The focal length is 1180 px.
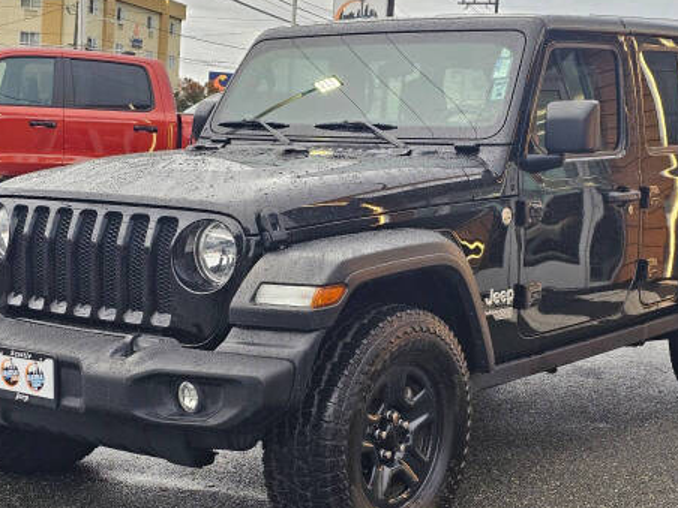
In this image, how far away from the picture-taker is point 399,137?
462cm

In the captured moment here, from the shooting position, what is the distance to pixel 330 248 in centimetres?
358

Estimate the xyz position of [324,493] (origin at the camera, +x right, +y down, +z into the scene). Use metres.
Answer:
(-0.04, 0.71, 3.49)

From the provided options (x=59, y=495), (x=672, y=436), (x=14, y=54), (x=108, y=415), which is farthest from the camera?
(x=14, y=54)

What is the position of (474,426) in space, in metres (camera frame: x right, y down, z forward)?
(0.66, 0.84, 5.69)

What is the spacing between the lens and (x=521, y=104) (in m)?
4.56

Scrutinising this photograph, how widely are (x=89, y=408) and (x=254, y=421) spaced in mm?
513

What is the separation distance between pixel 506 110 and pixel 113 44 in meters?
77.2

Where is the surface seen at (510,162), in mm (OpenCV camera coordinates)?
(647, -344, 4459)

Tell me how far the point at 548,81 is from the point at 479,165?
59 cm

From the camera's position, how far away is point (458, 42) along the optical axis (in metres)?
4.79

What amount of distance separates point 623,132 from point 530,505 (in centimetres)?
172

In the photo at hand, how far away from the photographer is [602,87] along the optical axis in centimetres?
508

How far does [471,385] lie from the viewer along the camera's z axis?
13.7 ft

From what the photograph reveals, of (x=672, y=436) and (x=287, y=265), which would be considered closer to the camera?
(x=287, y=265)

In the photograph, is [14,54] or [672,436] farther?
[14,54]

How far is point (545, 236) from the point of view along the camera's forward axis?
462 centimetres

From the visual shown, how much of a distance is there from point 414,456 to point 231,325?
2.79ft

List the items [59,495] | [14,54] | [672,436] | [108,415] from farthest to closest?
[14,54], [672,436], [59,495], [108,415]

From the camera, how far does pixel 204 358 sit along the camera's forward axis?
3384 mm

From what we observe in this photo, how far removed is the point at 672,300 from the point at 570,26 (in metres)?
1.49

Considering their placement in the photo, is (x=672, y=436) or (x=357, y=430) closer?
(x=357, y=430)

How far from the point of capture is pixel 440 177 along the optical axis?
4151 millimetres
